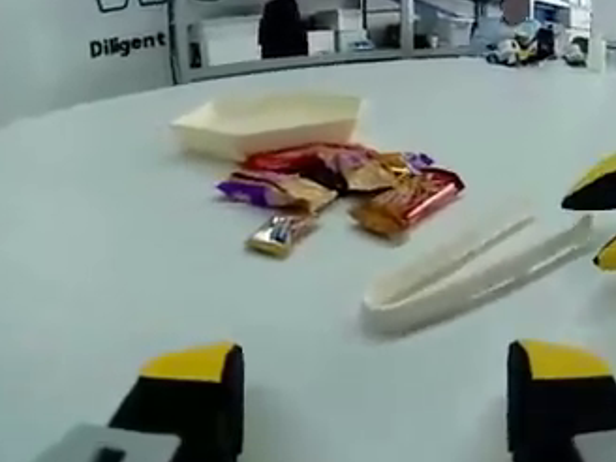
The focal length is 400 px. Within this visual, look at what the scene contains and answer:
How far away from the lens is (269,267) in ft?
0.68

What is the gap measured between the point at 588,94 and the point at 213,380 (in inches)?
33.11

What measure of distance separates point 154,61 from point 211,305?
2.63m

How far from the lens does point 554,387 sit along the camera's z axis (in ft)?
0.24

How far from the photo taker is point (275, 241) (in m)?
0.22

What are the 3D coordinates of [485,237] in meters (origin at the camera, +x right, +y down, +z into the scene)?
(0.099, 0.006, 0.208)

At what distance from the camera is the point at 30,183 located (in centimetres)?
36.0

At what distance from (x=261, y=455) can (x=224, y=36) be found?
2263 millimetres

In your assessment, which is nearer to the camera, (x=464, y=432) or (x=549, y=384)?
(x=549, y=384)

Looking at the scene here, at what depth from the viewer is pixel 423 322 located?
0.16 metres

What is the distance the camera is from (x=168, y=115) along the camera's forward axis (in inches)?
23.68

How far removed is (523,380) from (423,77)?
864 mm

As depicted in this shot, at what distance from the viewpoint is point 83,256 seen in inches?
8.90

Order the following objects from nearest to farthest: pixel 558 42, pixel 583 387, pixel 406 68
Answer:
pixel 583 387
pixel 406 68
pixel 558 42

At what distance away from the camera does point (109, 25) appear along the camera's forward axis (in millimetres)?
2091

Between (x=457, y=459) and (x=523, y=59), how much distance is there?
125.8 centimetres

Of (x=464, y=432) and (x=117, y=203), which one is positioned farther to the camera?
(x=117, y=203)

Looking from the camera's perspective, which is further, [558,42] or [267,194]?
[558,42]

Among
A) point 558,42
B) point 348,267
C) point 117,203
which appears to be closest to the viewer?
point 348,267

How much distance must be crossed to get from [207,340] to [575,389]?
5.37 inches

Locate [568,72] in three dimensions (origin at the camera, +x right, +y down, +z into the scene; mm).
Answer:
(780, -466, 939)

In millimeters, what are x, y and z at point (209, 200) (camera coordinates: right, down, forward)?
(-74, -21, 289)

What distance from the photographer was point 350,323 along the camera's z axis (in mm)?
164
